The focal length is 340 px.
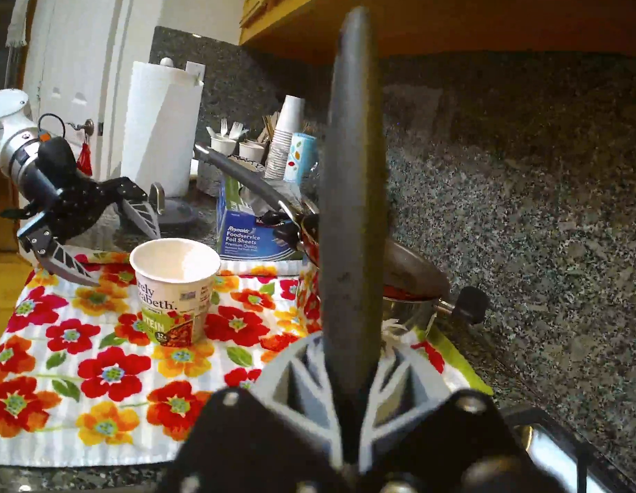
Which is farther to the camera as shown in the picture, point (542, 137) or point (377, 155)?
point (542, 137)

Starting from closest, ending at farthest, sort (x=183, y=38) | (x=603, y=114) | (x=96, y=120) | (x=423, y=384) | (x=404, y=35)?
1. (x=423, y=384)
2. (x=603, y=114)
3. (x=404, y=35)
4. (x=183, y=38)
5. (x=96, y=120)

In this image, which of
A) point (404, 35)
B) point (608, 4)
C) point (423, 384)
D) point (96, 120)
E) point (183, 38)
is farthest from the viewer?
point (96, 120)

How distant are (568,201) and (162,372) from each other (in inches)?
20.41

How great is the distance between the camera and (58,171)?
33.9 cm

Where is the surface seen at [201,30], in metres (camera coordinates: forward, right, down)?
(1.210, -0.454, -0.818)

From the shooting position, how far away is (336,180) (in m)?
0.084

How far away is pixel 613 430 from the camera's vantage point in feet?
1.018

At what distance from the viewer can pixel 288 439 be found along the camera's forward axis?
0.219 ft

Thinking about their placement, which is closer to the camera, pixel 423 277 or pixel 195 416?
pixel 195 416

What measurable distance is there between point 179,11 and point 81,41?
55.2 centimetres

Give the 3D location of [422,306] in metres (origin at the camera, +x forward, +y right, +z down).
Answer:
(0.375, 0.119, 0.069)

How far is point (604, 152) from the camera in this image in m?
0.348

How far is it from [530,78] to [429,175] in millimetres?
251

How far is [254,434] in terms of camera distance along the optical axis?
0.224ft

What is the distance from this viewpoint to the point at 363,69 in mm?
86

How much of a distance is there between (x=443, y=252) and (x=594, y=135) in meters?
0.308

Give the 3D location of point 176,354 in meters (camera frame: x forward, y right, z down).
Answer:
(0.356, -0.151, 0.114)

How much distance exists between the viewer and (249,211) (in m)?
0.564

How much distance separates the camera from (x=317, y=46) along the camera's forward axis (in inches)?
37.04

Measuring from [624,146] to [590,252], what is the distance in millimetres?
135

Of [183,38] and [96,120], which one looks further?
[96,120]

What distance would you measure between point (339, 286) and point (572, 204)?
447mm
